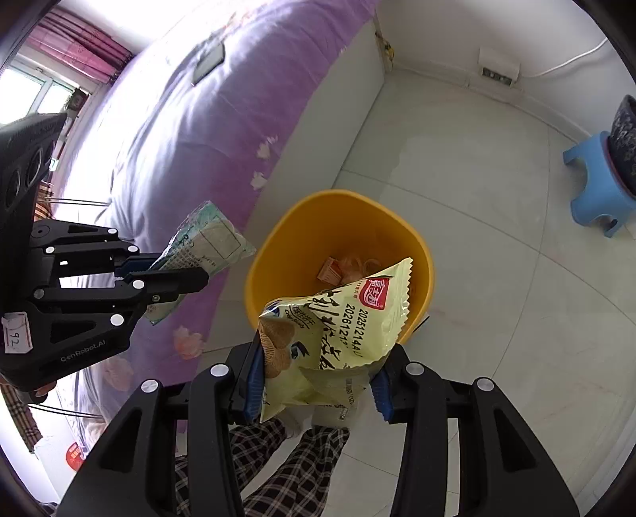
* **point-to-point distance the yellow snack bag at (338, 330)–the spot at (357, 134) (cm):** 77
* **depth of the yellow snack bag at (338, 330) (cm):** 9
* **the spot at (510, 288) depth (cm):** 50
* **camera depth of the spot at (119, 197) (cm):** 34
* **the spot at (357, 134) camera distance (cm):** 71
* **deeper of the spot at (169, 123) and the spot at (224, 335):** spot at (224, 335)
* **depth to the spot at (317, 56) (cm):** 32
